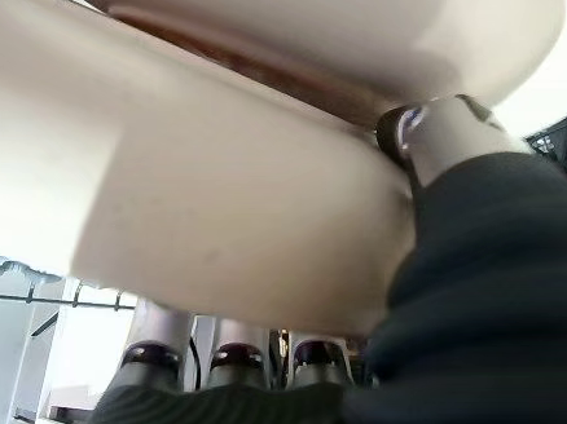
Measured point to point, the plate at (126, 199) and the surface at (150, 100) are 18 mm apart.
The range from the camera to the plate at (126, 199) is 70 mm.
The z-distance from the camera to the surface at (118, 149) is 68 mm.
From the lens, the surface at (83, 142) is about 67 mm away.
Relative to the camera, the surface at (187, 145) sits at a depth of 71 mm.
